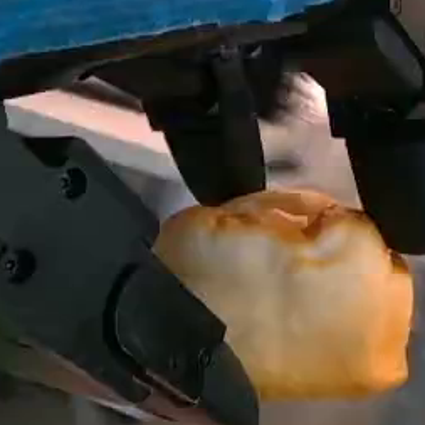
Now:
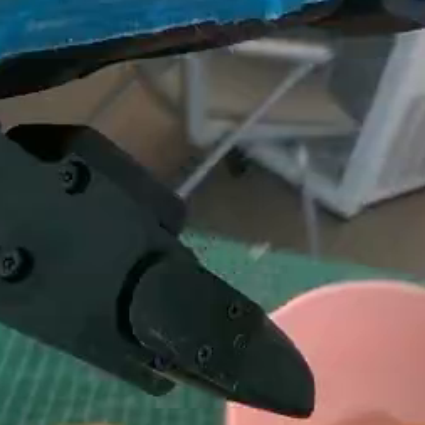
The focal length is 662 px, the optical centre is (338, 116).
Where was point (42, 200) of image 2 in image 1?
on the gripper
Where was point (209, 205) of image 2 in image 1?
out of view
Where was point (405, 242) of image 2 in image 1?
out of view
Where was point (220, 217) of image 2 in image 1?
out of view
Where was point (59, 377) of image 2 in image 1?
out of view
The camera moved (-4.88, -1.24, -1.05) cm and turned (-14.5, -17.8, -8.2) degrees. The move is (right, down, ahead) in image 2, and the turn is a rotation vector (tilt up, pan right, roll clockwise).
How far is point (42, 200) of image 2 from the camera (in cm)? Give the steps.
Same point in image 1: it moves with the camera, so can't triangulate
Estimated depth ≈ 7.8 cm
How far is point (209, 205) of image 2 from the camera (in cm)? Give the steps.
Same point in image 1: out of view, so can't triangulate
Estimated depth ≈ 162.3 cm
